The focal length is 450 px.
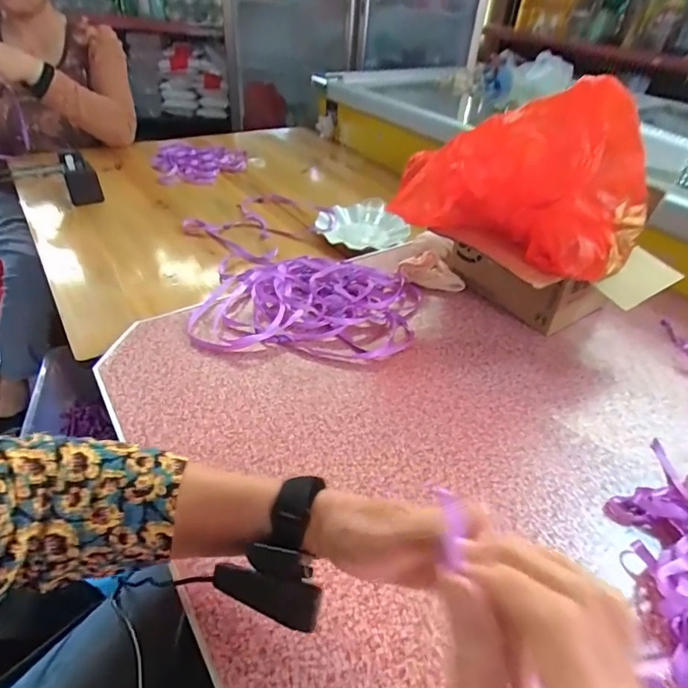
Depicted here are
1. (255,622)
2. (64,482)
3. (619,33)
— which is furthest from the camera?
(619,33)

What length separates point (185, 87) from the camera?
6.898 feet

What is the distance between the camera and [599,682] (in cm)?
14.1

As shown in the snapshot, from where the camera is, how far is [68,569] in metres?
0.315

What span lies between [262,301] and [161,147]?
2.533 ft

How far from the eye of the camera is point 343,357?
22.78 inches

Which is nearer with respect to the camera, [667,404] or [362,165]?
[667,404]

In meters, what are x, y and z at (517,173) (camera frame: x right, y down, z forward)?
(0.208, -0.206, 0.544)

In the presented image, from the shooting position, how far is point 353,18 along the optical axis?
153.6 centimetres

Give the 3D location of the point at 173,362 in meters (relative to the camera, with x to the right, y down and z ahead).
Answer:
(-0.208, 0.023, 0.553)

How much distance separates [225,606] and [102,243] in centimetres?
83.1

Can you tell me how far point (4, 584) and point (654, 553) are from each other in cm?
49.6

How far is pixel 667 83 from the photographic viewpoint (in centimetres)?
156.3

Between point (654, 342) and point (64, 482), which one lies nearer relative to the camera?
point (64, 482)

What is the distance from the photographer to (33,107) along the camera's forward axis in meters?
1.155

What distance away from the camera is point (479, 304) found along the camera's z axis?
0.680 metres

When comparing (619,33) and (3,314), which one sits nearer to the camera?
(3,314)

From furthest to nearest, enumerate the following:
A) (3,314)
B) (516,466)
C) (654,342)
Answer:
(3,314) > (654,342) > (516,466)

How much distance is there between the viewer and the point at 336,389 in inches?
21.15

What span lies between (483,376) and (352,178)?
87.7 centimetres

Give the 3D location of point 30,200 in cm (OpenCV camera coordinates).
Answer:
(-72.7, -33.3, 104.9)

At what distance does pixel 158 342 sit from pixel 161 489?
30.9 cm

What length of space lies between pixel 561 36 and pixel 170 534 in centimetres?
213.5
